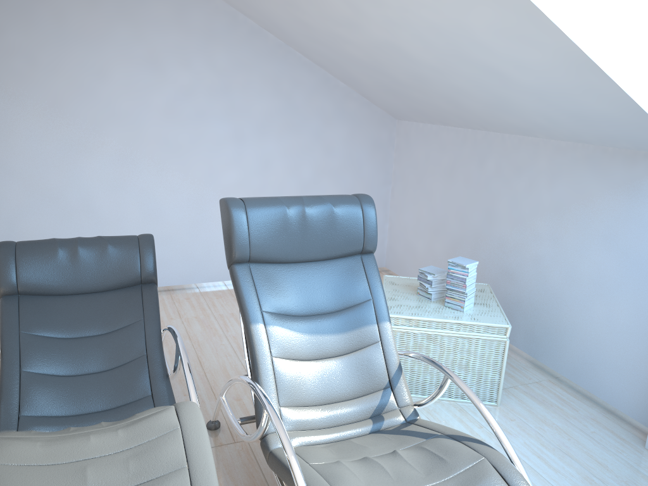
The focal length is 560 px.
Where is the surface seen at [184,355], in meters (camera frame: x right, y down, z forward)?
(-0.57, 0.46, 2.30)

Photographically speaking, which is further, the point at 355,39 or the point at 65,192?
the point at 65,192

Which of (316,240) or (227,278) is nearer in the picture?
(316,240)

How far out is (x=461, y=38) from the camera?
2.81 meters

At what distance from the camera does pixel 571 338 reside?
3525 millimetres

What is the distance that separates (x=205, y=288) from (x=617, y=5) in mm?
3734

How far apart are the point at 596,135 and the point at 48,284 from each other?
298 cm

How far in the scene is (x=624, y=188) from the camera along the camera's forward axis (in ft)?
10.2

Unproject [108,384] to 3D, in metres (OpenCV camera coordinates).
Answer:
(-0.95, 0.63, 2.48)

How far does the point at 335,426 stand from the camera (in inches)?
92.6

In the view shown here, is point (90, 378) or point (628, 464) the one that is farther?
point (628, 464)

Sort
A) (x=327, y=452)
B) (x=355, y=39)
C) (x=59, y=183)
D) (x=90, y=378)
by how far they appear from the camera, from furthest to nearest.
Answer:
1. (x=59, y=183)
2. (x=355, y=39)
3. (x=90, y=378)
4. (x=327, y=452)

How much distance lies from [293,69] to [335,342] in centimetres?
301

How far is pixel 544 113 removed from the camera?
3206 mm

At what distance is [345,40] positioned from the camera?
3.80 m

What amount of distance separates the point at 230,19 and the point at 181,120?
89cm

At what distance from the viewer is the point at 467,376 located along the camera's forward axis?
3.27m

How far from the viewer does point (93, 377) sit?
2500 millimetres

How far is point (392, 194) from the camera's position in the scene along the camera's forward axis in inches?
215

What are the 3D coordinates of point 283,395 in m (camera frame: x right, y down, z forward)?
(-0.17, 0.62, 2.30)

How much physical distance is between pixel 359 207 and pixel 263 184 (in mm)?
2407

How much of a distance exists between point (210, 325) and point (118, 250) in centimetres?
146

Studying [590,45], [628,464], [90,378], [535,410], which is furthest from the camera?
[535,410]
